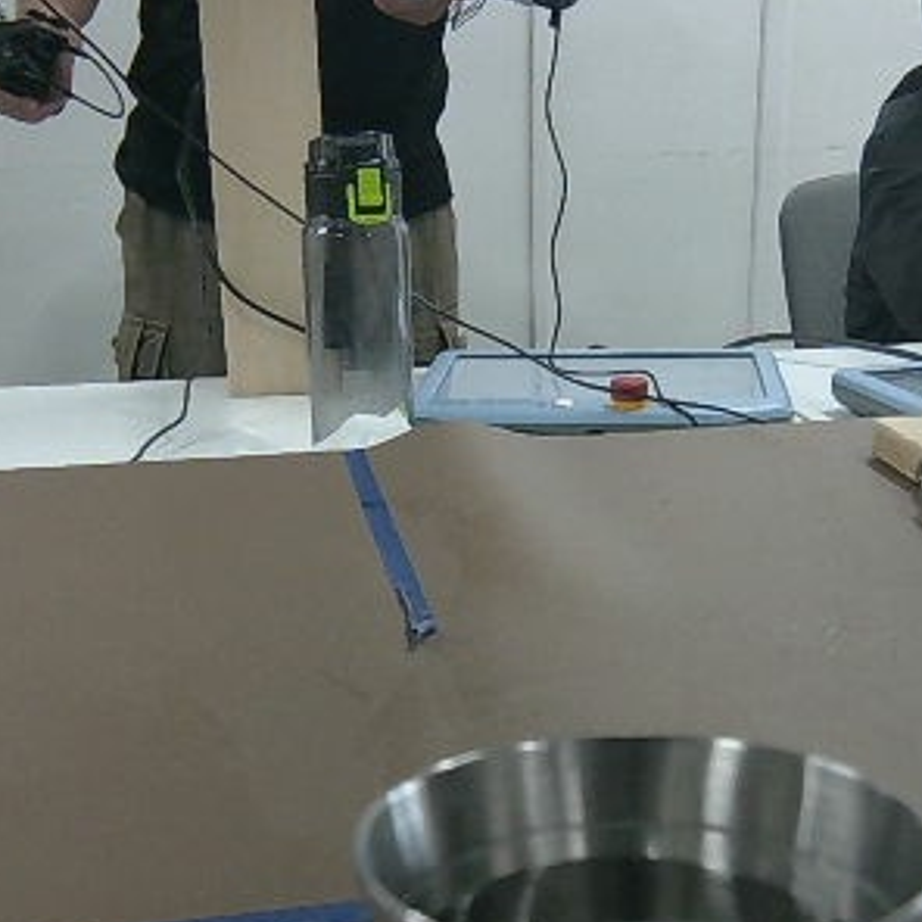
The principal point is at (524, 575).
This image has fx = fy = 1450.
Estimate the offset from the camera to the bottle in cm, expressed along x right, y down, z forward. -10.7, -21.0, 90.1
